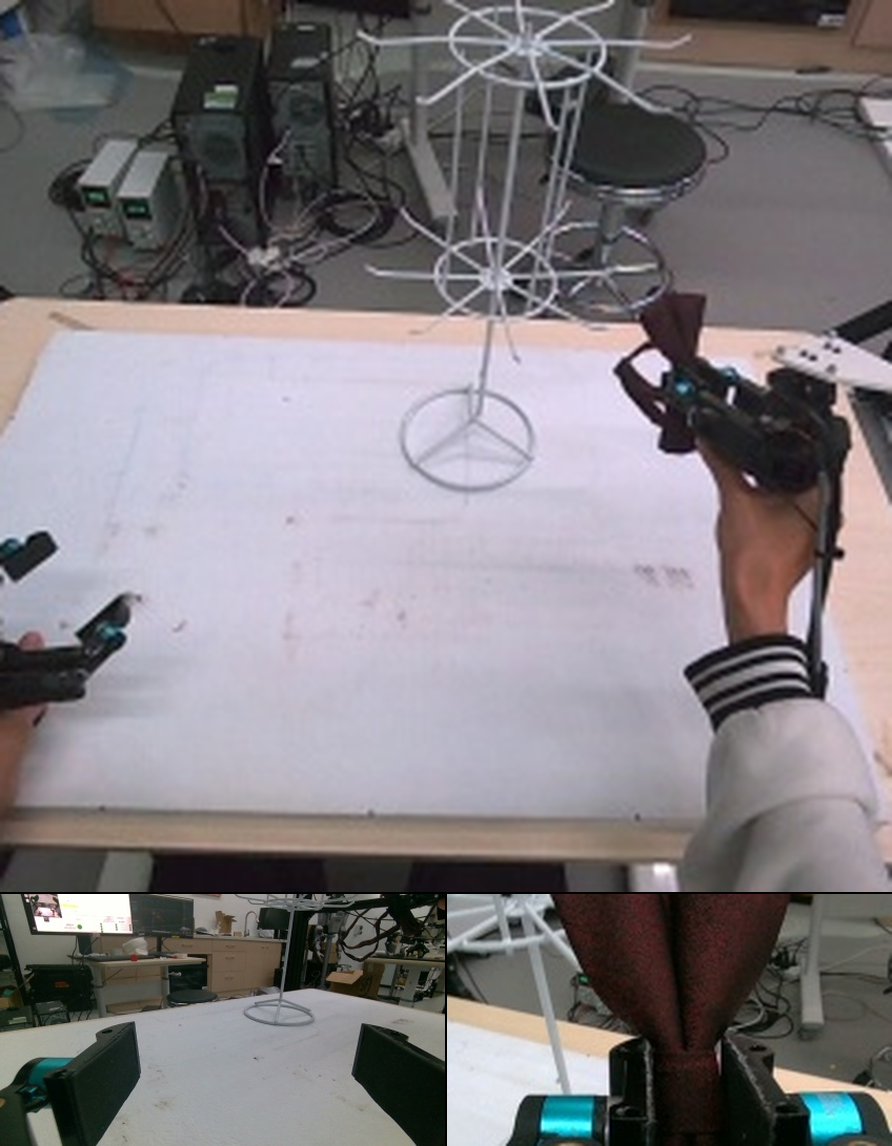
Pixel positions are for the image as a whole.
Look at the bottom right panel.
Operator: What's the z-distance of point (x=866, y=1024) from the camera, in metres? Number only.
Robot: 1.686
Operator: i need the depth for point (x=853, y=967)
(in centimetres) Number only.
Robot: 207.0
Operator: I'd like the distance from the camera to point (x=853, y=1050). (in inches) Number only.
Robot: 61.3
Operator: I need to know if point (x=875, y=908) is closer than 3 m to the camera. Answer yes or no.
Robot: Yes.
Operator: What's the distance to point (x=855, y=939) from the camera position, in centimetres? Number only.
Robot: 232.1
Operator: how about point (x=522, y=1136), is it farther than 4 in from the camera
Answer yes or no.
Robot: No.
